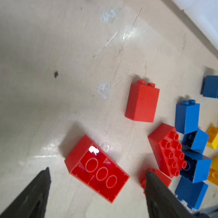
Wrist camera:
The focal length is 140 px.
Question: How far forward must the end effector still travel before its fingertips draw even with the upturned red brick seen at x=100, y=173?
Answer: 0.033 metres

